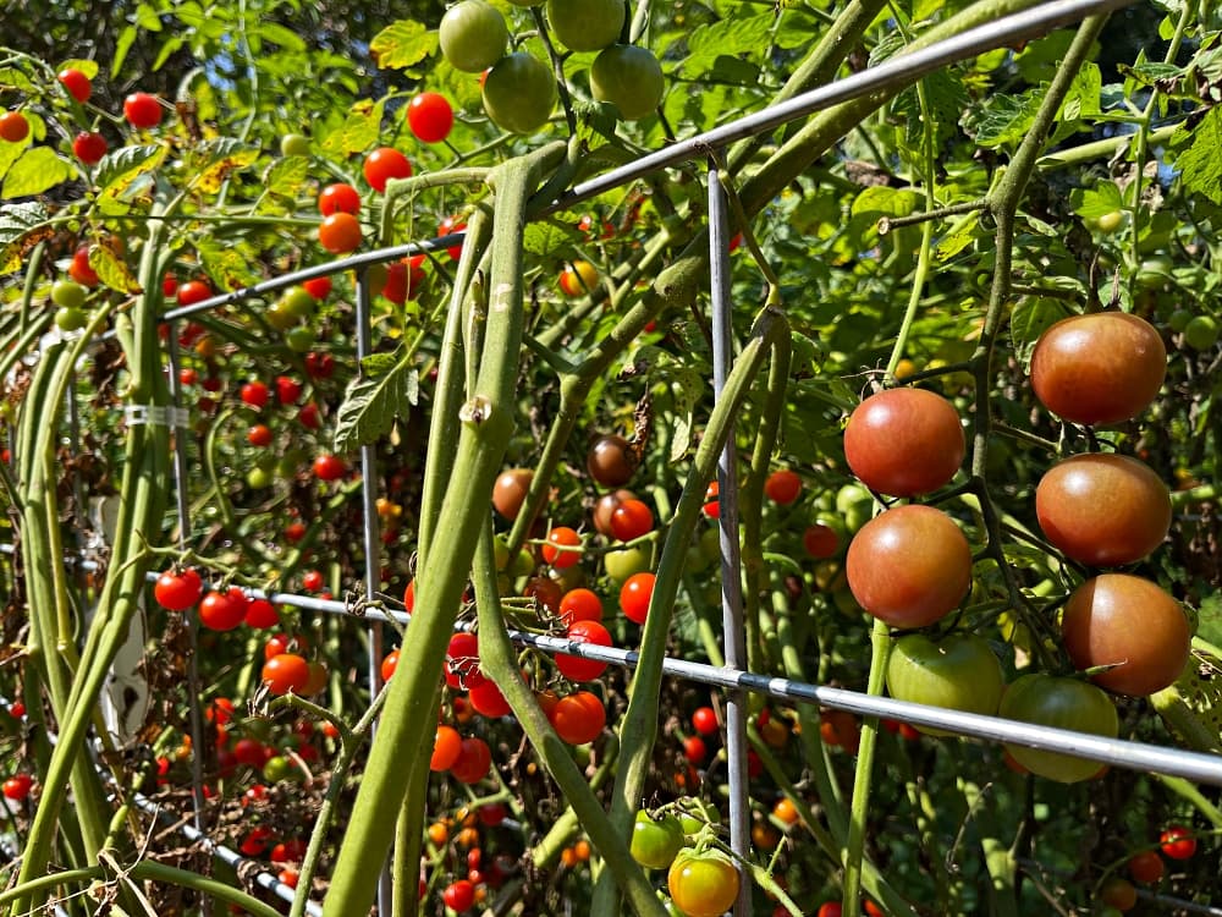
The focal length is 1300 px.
Query: As seen in the photo, which lies farther from the camera: the unripe green tomato at <519, 93> or the green cherry tomato at <1058, 715>?
Result: unripe green tomato
Query: Before the grasp: does the cherry tomato at <1099, 367> fit within a 1.8 cm grip aperture?
Result: no
Query: What's the distance to the green leaf at <375, 400> from the camera position? Use centimetres. No need to be exact. Leave out the unit.
Result: 55
Query: Would the unripe green tomato at <519, 93> go between two walls 5 cm apart?
Result: yes
Query: distance from camera to the cherry tomato at <1099, 367>? Use centimetres. No need to be exact. Leave out the unit.
Result: 39
Query: If I drew a straight line from the unripe green tomato at <519, 93> to the green leaf at <375, 400>, how long would it be? Use centimetres. No need to be exact. Leave out the unit.
Result: 14
